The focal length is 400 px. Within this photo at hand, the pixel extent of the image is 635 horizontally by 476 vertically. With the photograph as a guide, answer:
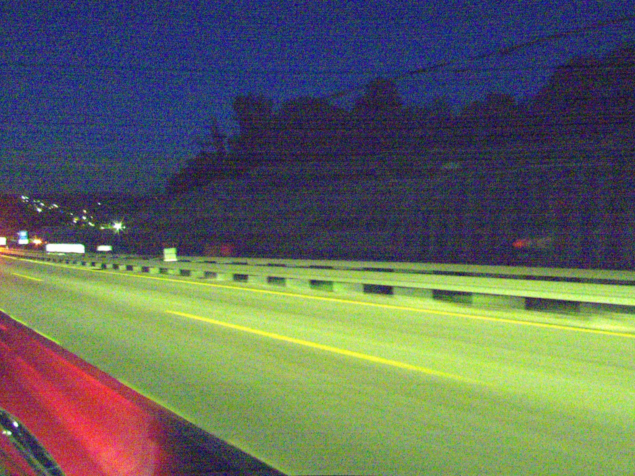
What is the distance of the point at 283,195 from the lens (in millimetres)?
79426

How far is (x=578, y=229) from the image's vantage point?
144ft

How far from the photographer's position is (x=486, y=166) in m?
66.9

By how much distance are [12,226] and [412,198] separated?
50.1 m

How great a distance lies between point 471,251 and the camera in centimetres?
5190

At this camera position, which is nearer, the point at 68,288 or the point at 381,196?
the point at 68,288

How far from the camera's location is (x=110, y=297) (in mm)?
11456

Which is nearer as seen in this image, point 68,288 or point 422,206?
point 68,288

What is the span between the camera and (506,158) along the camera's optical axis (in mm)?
65779

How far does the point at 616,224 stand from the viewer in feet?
136

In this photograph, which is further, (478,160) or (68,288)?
(478,160)

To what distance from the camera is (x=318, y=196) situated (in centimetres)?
7356

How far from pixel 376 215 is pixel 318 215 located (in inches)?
540

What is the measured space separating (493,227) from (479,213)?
2.65m

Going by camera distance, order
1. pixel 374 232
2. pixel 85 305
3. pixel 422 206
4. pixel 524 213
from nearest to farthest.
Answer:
pixel 85 305 → pixel 524 213 → pixel 422 206 → pixel 374 232

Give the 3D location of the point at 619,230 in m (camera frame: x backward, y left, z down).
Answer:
(-41.30, -32.59, -0.82)

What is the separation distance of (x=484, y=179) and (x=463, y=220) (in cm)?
593

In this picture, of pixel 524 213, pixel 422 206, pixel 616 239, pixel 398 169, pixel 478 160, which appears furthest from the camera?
pixel 398 169

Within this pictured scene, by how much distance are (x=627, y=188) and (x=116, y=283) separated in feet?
159

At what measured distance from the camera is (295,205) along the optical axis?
253 ft

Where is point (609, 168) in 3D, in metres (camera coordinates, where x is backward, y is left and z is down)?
(-42.61, -32.47, -7.51)

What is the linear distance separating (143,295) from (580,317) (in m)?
11.0

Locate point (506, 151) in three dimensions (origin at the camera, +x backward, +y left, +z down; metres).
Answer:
(-67.12, -32.71, -14.54)
